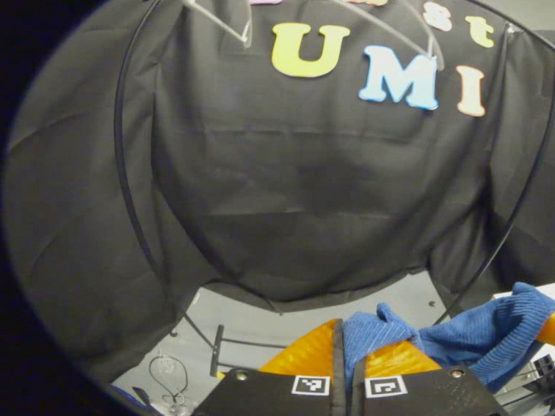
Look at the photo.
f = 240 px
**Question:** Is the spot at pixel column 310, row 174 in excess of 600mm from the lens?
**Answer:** Yes.

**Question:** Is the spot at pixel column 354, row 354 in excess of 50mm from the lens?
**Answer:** Yes.

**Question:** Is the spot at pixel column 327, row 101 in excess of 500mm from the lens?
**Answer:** Yes.

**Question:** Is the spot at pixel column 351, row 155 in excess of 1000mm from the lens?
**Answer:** No.

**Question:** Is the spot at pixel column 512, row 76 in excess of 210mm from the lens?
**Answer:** Yes.

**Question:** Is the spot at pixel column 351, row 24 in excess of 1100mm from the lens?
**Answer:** No.

